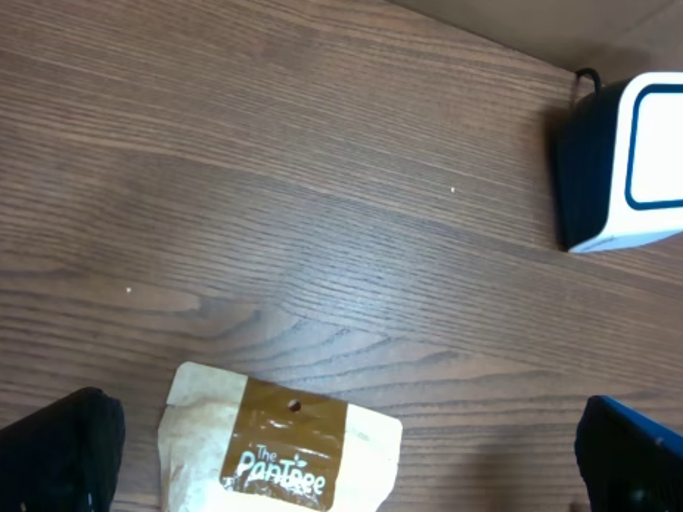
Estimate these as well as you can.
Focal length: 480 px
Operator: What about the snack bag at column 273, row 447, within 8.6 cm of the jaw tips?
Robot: nope
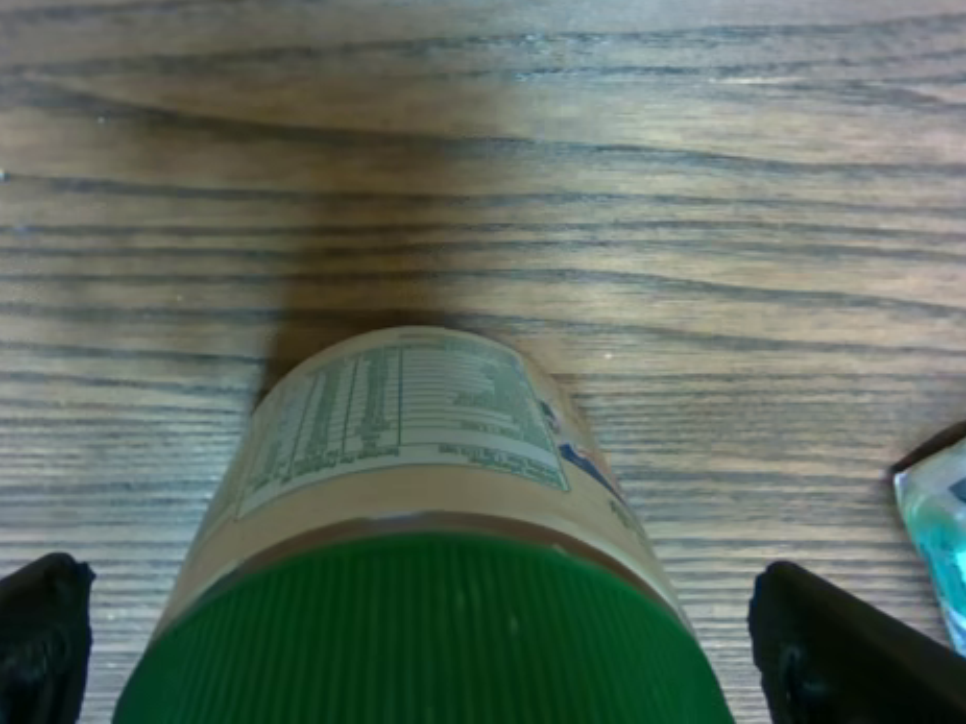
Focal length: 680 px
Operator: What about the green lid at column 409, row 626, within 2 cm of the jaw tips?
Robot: nope
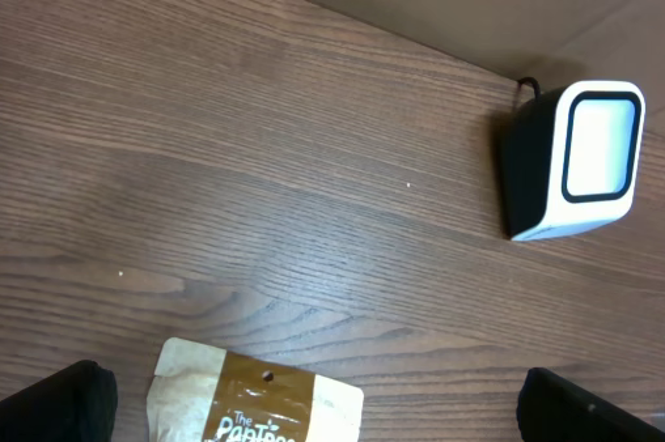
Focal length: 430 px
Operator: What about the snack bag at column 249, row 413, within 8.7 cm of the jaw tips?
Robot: nope
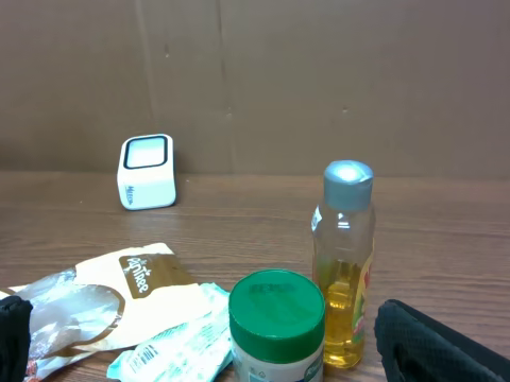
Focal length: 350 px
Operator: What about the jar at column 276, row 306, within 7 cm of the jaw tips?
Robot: nope
